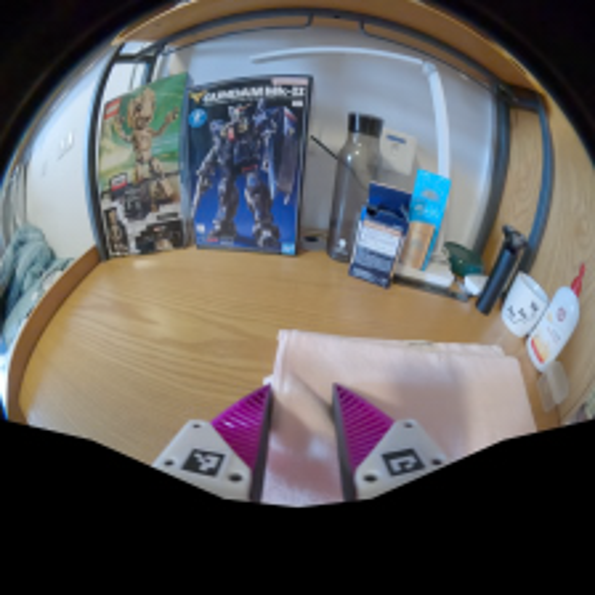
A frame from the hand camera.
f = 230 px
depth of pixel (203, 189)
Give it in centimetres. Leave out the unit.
32.8
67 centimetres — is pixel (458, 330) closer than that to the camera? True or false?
True.
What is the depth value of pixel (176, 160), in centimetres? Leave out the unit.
31.0
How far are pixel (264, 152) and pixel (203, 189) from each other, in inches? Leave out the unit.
4.7
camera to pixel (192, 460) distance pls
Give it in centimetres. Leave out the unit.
6.7
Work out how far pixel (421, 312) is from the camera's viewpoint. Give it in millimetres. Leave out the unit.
309
